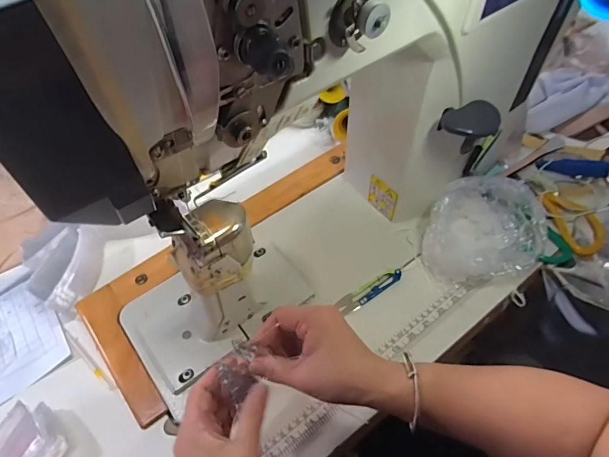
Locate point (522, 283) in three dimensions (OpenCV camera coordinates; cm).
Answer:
(27.1, 6.8, 54.0)

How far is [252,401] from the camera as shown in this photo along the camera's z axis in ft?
1.153

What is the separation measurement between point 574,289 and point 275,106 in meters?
0.467

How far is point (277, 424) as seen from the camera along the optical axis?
45.5 centimetres

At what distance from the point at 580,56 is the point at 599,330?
1.853ft

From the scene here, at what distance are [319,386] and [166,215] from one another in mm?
187

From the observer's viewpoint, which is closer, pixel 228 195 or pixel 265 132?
pixel 265 132

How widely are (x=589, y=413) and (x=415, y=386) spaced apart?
0.441 ft

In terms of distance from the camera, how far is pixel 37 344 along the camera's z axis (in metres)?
0.549

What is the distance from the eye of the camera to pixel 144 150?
0.840 ft

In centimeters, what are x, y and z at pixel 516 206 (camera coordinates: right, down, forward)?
(26.0, -2.7, 53.2)

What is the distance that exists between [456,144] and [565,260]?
0.673 feet

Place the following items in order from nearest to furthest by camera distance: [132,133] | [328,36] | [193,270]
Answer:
[132,133] → [328,36] → [193,270]

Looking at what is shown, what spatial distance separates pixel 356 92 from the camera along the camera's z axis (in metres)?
0.534

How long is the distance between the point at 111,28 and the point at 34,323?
50.2 cm

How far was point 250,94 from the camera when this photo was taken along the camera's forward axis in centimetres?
27.5

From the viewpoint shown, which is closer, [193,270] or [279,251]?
[193,270]

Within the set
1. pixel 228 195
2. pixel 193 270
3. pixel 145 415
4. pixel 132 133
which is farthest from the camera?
pixel 228 195

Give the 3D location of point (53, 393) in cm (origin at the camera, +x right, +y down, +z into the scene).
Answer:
(-28.9, 19.1, 49.9)

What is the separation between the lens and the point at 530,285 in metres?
0.567

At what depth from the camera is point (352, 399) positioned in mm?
346

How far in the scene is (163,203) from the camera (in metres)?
0.349
